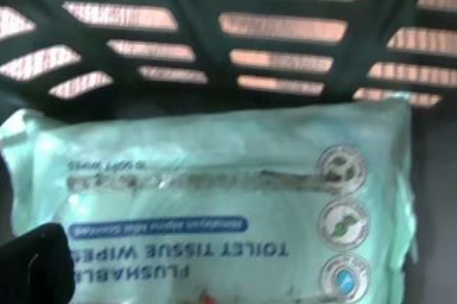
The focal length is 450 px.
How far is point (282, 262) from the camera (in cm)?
12.6
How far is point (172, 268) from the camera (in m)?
0.123
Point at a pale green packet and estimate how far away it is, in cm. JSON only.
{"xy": [236, 212], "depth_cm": 12.6}
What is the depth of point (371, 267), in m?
0.130
